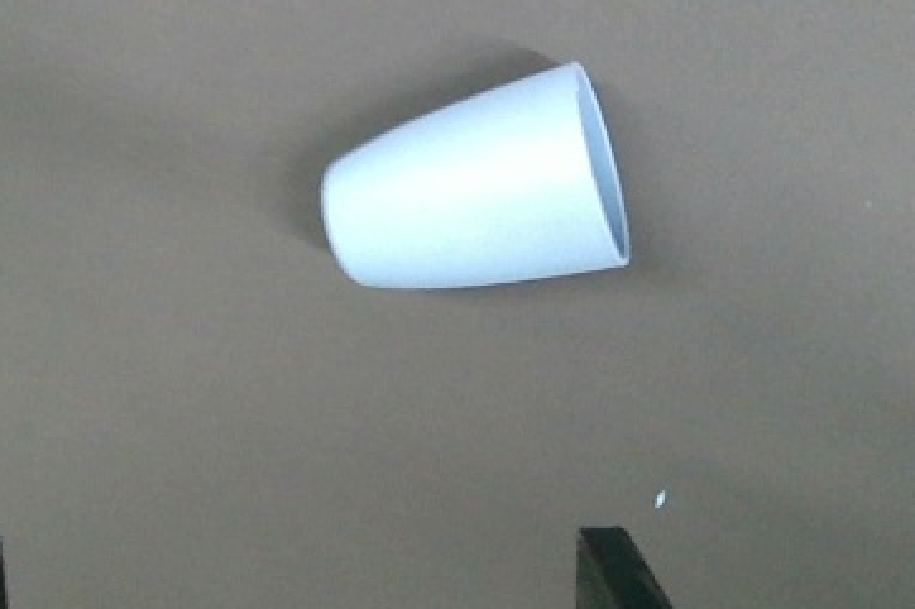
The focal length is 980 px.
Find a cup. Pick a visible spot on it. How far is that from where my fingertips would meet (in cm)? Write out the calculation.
Where the fingertips would meet: at (295, 593), depth: about 16.4 cm
Cup: at (491, 188), depth: about 34.9 cm
Ahead = object depth - fingertip depth = 34.9 - 16.4 = 18.5 cm
Right of the fingertips: about 5.8 cm
Down from the fingertips: about -7.5 cm
Distance = sqrt(ahead^2 + right^2 + down^2) = sqrt(18.5^2 + 5.8^2 + (-7.5)^2) = 20.8 cm
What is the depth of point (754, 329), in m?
0.416
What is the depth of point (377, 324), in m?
0.448
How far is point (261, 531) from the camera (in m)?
0.500
